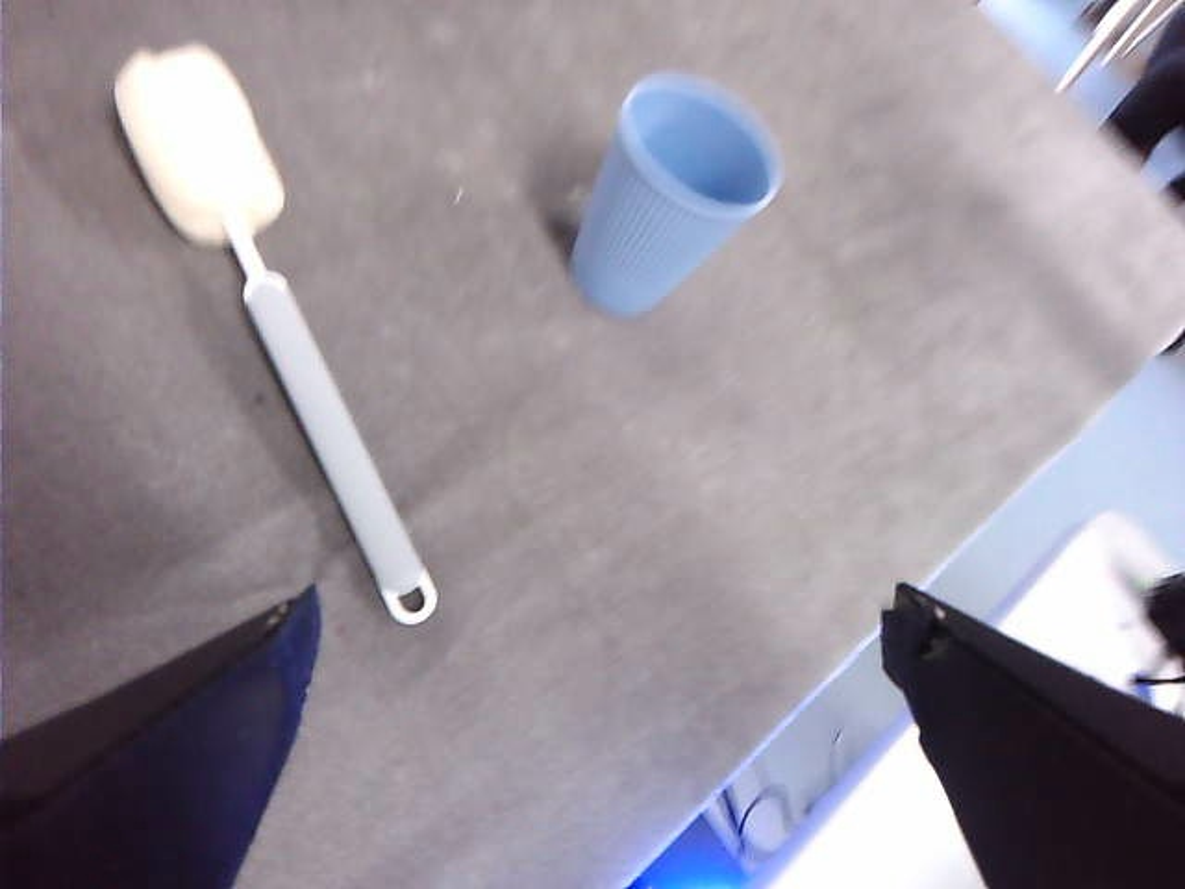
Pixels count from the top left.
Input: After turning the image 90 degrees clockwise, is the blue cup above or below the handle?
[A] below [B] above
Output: A
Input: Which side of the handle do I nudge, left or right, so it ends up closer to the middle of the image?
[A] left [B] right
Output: A
